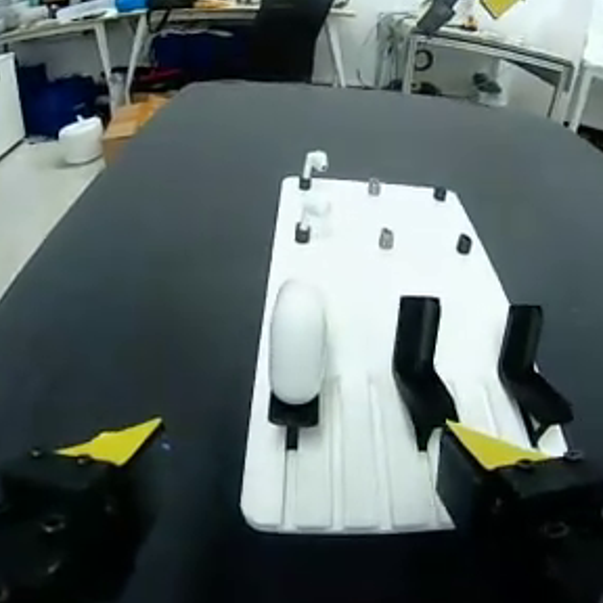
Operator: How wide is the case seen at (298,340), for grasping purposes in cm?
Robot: 2.2 cm
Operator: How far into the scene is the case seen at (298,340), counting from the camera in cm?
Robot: 17.1 cm
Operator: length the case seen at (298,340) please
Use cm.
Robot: 5.2 cm
